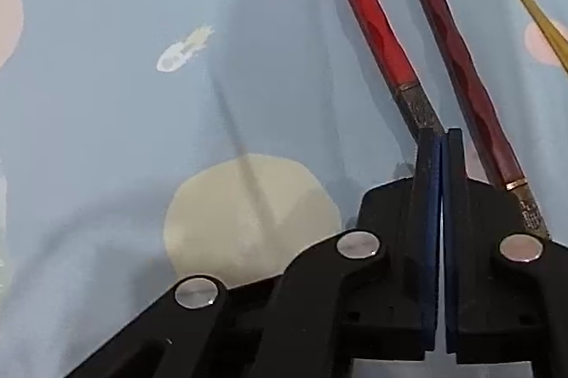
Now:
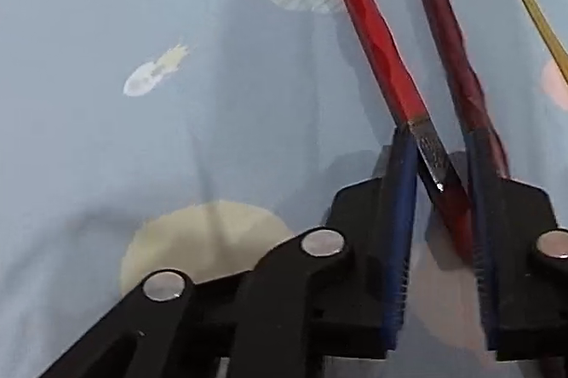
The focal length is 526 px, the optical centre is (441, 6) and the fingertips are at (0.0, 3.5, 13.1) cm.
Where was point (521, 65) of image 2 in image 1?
[505, 29]
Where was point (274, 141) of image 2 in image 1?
[294, 105]
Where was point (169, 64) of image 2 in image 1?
[197, 42]
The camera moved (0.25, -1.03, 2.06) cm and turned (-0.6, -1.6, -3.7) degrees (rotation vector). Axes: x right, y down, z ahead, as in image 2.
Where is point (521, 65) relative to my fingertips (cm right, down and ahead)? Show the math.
Match in image 1: (505, 29)
Lens distortion: small
Without the rotation = (505, 29) rotated by (0.6, 1.6, 3.7) degrees = (518, 28)
Shift in y = 28 - 65 = -37 px
Pixels from centre = 28 - 6 = 22 px
Depth = (focal length * move down - pixels from centre * move ahead) / shift = (526 * (-1.03) - 22 * 2.06) / (-37) = (-541.78 - 45.32) / (-37) = -587.1 / (-37) = 15.9 cm
Right of the camera = (x - centre x) * depth / focal length = (521 - 441) * 15.9 / 526 = 2.4 cm
Down from the camera = (y - centre y) * depth / focal length = (65 - 6) * 15.9 / 526 = 1.8 cm
Offset = (right, down, depth) - fingertips = (2.4, 1.8, 15.9) - (0.0, 3.5, 13.1) = (2.4, -1.7, 2.8) cm
If I closed now, would that point be between the fingertips? no
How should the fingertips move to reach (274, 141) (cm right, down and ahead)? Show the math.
Match in image 1: (294, 105)
Lens distortion: too large to triangulate
Estimated depth: about 12.1 cm
Right of the camera: about -4.1 cm
Down from the camera: about 3.3 cm
Offset = (right, down, depth) - fingertips = (-4.1, 3.3, 12.1) - (0.0, 3.5, 13.1) = (-4.1, -0.2, -1.0) cm
If I closed now, would that point be between the fingertips? maybe
